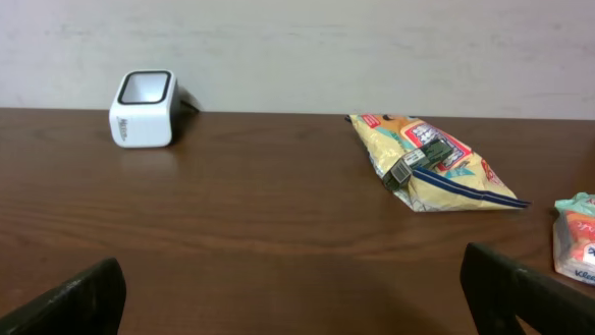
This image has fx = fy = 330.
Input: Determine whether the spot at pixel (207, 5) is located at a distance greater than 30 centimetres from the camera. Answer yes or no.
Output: yes
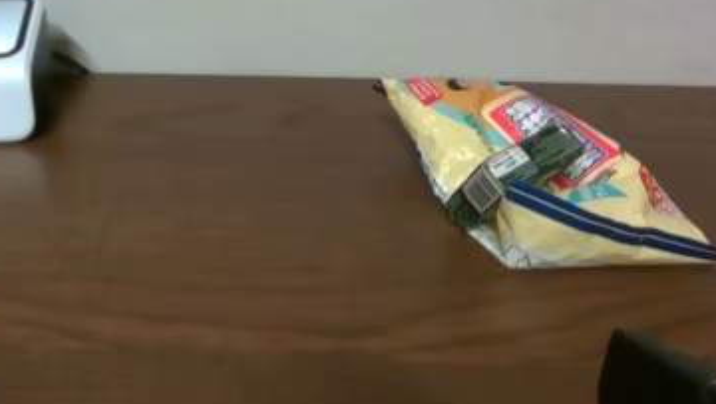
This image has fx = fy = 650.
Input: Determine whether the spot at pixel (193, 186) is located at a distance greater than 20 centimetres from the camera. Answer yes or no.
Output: yes
